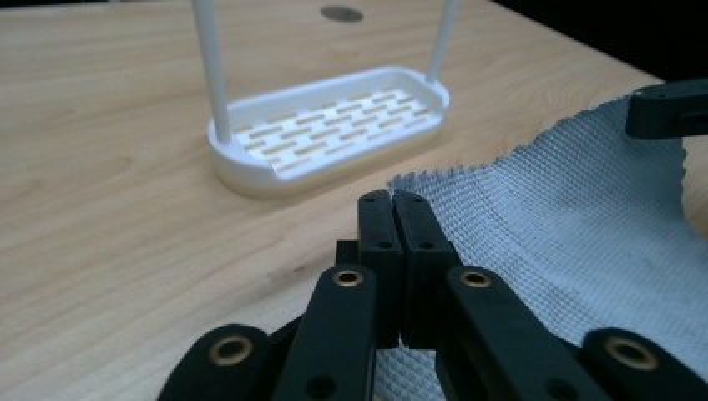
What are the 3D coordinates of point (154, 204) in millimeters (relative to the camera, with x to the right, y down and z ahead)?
(-105, 2, 190)

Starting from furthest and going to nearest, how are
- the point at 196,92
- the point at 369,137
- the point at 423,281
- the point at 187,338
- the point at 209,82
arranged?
the point at 196,92, the point at 369,137, the point at 209,82, the point at 187,338, the point at 423,281

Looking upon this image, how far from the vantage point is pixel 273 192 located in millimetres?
199

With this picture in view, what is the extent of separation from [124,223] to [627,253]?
0.267 m

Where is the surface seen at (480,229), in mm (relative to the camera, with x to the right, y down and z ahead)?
(65, 15, 187)

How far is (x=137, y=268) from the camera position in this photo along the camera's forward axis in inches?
6.45

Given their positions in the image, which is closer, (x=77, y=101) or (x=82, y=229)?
(x=82, y=229)

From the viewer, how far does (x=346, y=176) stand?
0.731 feet

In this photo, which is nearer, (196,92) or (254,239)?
(254,239)

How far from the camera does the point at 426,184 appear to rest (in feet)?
0.591

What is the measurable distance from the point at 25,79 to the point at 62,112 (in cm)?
5.1

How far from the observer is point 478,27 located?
1.450 ft

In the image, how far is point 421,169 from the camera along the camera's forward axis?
0.239 metres

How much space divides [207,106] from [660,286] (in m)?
0.294

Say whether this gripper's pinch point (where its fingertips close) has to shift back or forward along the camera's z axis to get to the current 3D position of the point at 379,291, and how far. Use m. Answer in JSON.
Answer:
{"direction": "back", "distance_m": 0.033}

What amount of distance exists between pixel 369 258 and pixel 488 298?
26mm

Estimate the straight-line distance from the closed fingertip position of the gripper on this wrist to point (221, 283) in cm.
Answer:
9.2

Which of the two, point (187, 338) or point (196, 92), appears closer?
point (187, 338)

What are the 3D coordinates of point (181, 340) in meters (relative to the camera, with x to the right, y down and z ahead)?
(-0.070, 0.056, 0.145)

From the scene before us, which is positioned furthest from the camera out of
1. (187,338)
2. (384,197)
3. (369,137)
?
(369,137)

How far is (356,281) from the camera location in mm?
71

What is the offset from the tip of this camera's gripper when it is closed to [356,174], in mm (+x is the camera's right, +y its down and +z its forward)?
(-8, -24, 112)

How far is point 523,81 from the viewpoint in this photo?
35.2cm

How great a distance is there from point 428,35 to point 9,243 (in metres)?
0.391

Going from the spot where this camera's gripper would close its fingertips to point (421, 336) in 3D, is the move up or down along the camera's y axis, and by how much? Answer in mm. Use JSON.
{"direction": "down", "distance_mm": 24}

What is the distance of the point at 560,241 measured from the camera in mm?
198

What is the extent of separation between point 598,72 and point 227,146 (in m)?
0.409
